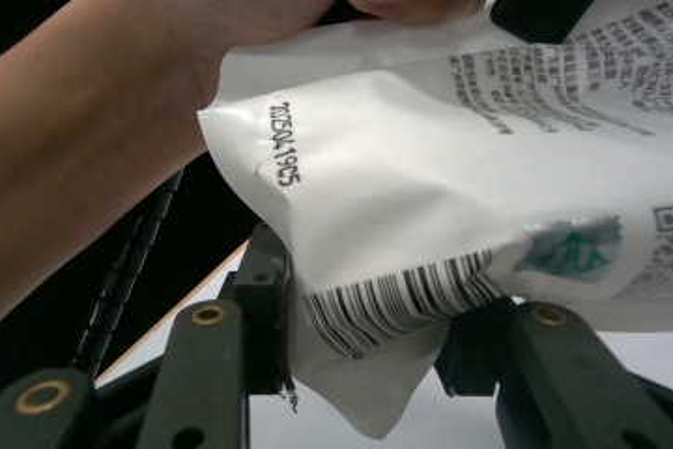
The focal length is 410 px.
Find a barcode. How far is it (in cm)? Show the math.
Position in the image: (371, 311)
Edges: (316, 328), (494, 283)
Size in the image = √((494 − 316)² + (328 − 283)²) = 184 px
Actual size ≈ 3.3 cm
Distance from the camera = focal length × actual size / size in the image = 410 × 3.3 / 184 = 7.4 cm
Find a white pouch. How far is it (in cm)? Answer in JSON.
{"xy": [460, 180], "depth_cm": 7.2}
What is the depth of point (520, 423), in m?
0.069
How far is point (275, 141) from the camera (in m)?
0.081
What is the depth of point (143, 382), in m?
0.069
